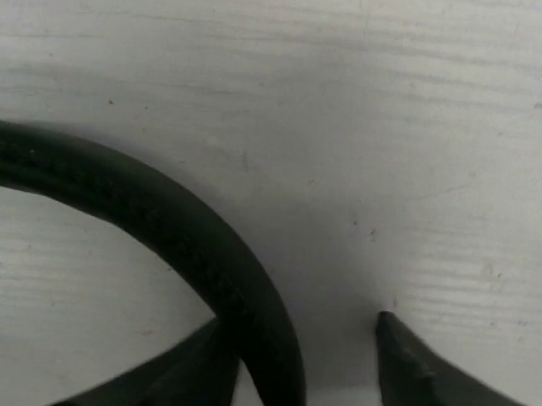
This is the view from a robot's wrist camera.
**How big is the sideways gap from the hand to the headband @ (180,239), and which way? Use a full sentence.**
The left/right displacement of the headband @ (180,239) relative to the tool tip is 1.2 in to the left.

